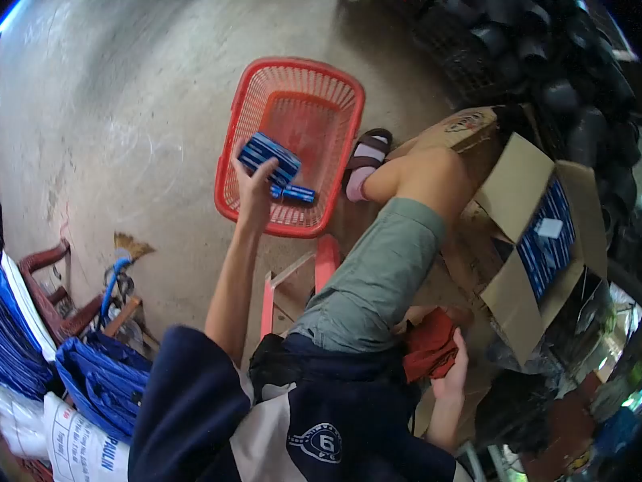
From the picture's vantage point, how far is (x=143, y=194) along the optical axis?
804 millimetres

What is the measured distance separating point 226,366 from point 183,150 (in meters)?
0.797

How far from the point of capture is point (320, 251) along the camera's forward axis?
0.779 m

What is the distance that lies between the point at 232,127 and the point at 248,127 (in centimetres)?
11.0

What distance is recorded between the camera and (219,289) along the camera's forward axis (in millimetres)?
364

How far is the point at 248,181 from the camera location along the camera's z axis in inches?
15.08

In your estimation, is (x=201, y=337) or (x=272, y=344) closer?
(x=201, y=337)

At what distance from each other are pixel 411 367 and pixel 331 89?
991 mm

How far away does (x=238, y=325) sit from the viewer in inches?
14.02

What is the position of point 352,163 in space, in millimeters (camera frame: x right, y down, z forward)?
(105, -254, 778)

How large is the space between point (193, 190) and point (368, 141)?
0.647m

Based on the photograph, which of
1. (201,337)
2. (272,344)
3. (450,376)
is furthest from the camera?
(272,344)

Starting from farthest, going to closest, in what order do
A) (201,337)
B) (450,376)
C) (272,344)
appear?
1. (272,344)
2. (450,376)
3. (201,337)

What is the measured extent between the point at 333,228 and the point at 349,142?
369 millimetres

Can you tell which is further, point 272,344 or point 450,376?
point 272,344

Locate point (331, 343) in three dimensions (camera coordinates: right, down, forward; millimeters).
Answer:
(17, 157, 356)

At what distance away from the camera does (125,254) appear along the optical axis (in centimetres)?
86.1

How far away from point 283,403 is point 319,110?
794 millimetres

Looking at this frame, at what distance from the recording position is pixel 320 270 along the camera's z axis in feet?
2.259

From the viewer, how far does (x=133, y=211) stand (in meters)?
0.829

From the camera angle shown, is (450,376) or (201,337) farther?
(450,376)

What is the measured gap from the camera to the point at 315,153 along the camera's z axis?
0.783m

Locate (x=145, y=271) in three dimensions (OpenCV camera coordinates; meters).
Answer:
(-0.810, 0.138, 0.921)
